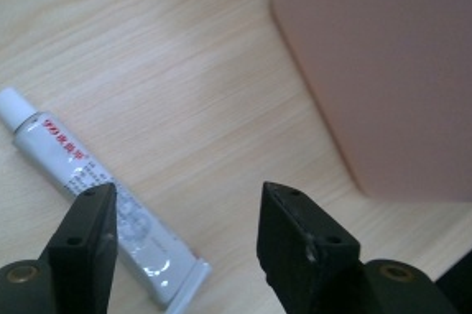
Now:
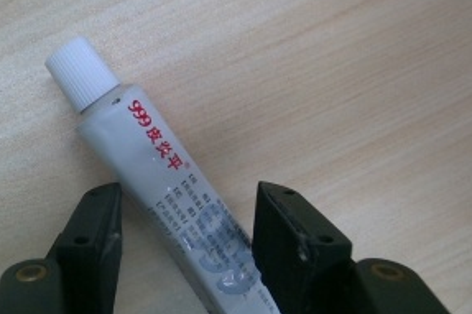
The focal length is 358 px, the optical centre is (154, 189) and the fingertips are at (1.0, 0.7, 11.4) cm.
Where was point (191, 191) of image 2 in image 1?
[91, 172]
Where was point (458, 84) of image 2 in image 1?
[275, 95]
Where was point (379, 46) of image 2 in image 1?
[218, 75]
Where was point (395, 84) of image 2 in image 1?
[234, 97]
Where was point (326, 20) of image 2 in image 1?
[180, 62]
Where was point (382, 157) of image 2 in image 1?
[234, 145]
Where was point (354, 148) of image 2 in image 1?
[213, 140]
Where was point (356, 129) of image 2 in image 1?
[212, 127]
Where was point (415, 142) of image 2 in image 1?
[255, 133]
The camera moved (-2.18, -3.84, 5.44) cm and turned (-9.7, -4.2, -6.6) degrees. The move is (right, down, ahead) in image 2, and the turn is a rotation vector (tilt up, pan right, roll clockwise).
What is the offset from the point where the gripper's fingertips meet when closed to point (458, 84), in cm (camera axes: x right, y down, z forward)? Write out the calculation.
Match in image 1: (275, 95)
Lens distortion: small
Corrected for the turn = (275, 95) rotated by (9.7, 4.2, 6.6) degrees = (328, 41)
Disparity in x = 328 - 458 = -130 px
Pixels from centre = 328 - 154 = 174 px
Depth = (focal length × move right - pixels from centre × move ahead) / disparity = (358 × (-2.18) - 174 × 5.44) / (-130) = (-780.44 - 946.56) / (-130) = -1727 / (-130) = 13.3 cm
Right of the camera = (x - centre x) × depth / focal length = (458 - 154) × 13.3 / 358 = 11.3 cm
Down from the camera = (y - centre y) × depth / focal length = (84 - 189) × 13.3 / 358 = -3.9 cm
Offset = (right, down, depth) - fingertips = (11.3, -3.9, 13.3) - (1.0, 0.7, 11.4) = (10.3, -4.6, 1.9) cm
If I closed now, would that point be between the fingertips? no
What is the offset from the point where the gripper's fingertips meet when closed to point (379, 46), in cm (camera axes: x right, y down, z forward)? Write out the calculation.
Match in image 1: (218, 75)
Lens distortion: small
Corrected for the turn = (218, 75) rotated by (9.7, 4.2, 6.6) degrees = (269, 12)
Disparity in x = 269 - 379 = -110 px
Pixels from centre = 269 - 154 = 115 px
Depth = (focal length × move right - pixels from centre × move ahead) / disparity = (358 × (-2.18) - 115 × 5.44) / (-110) = (-780.44 - 625.6) / (-110) = -1406.04 / (-110) = 12.8 cm
Right of the camera = (x - centre x) × depth / focal length = (379 - 154) × 12.8 / 358 = 8.0 cm
Down from the camera = (y - centre y) × depth / focal length = (46 - 189) × 12.8 / 358 = -5.1 cm
Offset = (right, down, depth) - fingertips = (8.0, -5.1, 12.8) - (1.0, 0.7, 11.4) = (7.0, -5.8, 1.4) cm
If I closed now, would that point be between the fingertips? no
